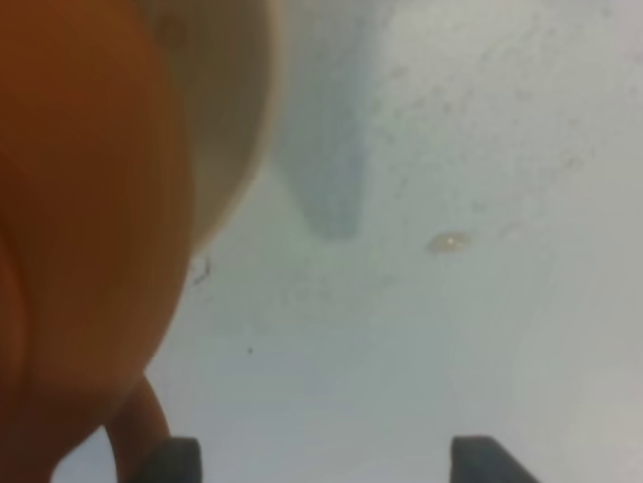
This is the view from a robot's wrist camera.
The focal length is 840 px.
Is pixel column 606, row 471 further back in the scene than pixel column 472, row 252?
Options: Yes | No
Yes
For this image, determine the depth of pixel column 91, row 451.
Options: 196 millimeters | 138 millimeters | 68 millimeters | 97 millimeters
196 millimeters
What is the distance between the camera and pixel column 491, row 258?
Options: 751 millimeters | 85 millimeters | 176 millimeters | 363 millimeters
176 millimeters
